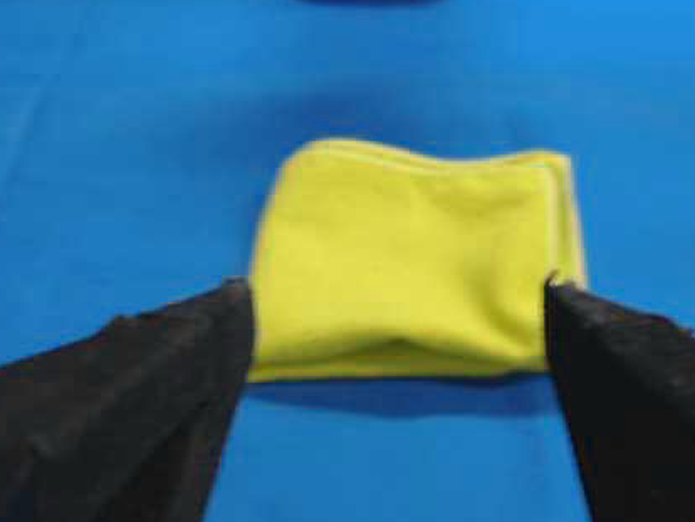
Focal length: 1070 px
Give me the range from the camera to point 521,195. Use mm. 501 mm
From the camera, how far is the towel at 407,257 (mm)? 473 mm
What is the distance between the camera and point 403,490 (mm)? 377 mm
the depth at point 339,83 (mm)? 620 mm
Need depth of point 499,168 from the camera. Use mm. 518 mm
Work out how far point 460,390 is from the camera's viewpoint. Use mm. 416 mm
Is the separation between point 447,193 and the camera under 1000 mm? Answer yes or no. Yes
